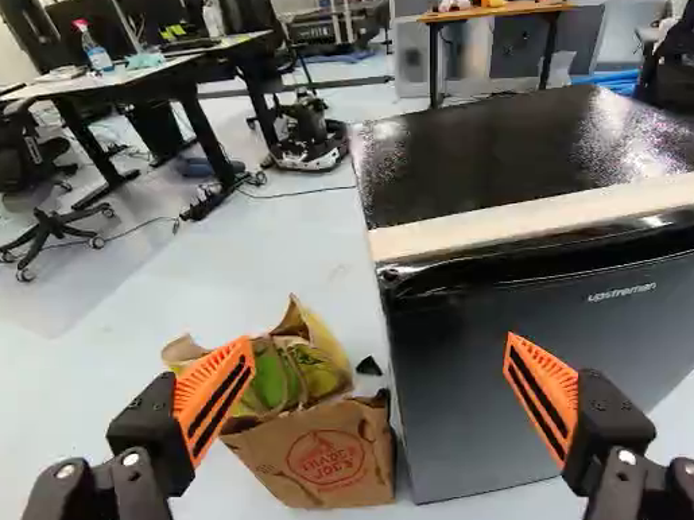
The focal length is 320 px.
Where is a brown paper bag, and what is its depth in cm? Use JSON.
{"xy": [329, 456], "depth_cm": 72.3}
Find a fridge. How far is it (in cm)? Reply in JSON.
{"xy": [470, 395], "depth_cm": 41.2}
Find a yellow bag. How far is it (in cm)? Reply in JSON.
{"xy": [314, 361], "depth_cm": 92.9}
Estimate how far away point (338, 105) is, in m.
3.240
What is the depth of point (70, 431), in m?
1.037
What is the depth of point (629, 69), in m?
2.545
